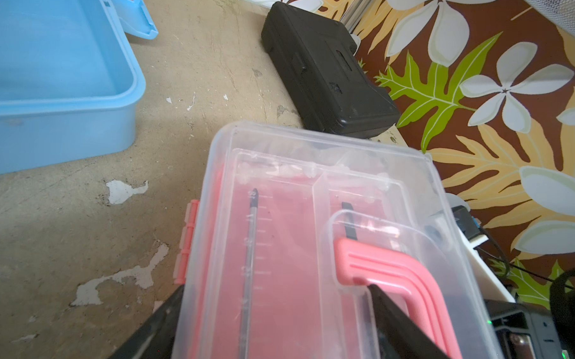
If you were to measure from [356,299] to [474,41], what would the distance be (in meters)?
0.61

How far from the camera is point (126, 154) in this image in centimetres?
19.1

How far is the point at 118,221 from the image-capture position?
6.63 inches

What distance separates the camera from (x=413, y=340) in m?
0.07

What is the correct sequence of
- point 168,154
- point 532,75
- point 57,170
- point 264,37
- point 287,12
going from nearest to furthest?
1. point 57,170
2. point 168,154
3. point 287,12
4. point 264,37
5. point 532,75

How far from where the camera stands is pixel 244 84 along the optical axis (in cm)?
31.4

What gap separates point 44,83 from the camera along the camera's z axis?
0.587 feet

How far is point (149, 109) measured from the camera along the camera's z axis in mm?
219

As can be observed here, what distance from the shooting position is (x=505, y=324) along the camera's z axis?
0.16 m

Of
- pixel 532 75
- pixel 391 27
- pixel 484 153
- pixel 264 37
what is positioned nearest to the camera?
pixel 264 37

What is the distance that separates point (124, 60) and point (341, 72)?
0.30 meters

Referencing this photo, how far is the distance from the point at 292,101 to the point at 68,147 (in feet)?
0.93

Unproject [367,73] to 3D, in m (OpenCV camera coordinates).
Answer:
(0.240, -0.300, 0.648)

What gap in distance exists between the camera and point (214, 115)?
0.850ft

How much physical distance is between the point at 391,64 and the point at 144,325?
27.85 inches

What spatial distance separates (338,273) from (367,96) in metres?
0.33

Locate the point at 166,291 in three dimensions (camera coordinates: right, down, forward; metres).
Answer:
(-0.096, 0.083, 0.166)

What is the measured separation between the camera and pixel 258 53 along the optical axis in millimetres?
365

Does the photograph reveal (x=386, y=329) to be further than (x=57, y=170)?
No

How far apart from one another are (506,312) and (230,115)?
30.5 cm

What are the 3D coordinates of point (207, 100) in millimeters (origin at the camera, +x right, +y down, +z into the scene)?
(-101, -93, 264)

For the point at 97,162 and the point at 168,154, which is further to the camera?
the point at 168,154

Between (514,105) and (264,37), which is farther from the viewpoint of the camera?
(514,105)
